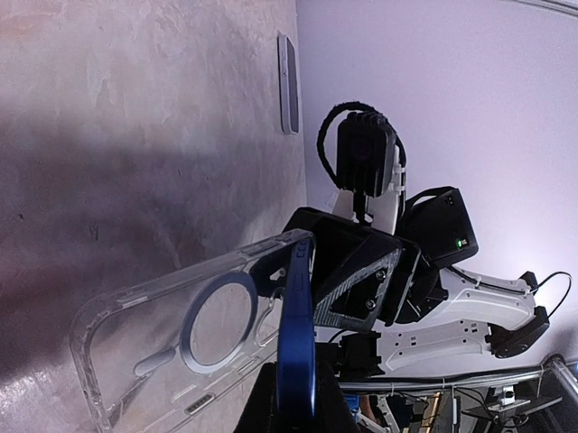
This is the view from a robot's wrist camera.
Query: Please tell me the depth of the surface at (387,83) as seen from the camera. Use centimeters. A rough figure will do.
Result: Roughly 64 cm.
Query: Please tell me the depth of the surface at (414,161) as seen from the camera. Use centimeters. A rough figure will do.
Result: Roughly 66 cm.
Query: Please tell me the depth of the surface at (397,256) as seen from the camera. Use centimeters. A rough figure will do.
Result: Roughly 19 cm.
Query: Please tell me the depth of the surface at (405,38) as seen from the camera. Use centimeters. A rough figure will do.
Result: Roughly 61 cm.
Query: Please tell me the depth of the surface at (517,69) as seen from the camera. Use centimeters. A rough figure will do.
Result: Roughly 56 cm.
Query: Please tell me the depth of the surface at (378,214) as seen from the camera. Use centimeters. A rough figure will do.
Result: Roughly 22 cm.
